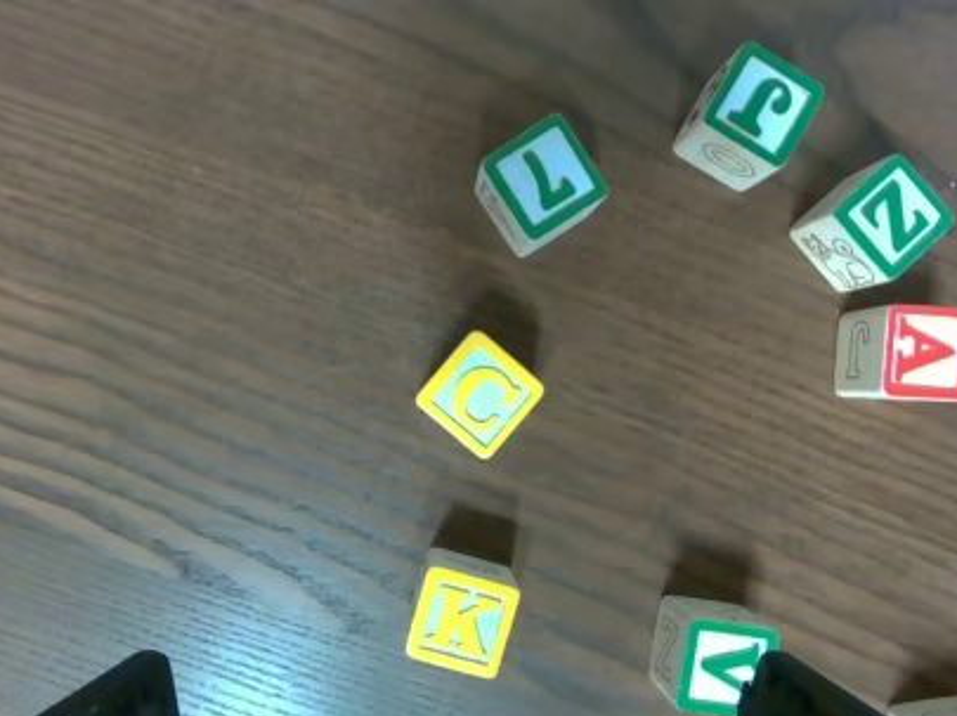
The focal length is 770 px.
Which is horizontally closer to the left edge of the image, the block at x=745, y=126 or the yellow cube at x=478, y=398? the yellow cube
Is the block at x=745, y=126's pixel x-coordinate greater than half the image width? yes
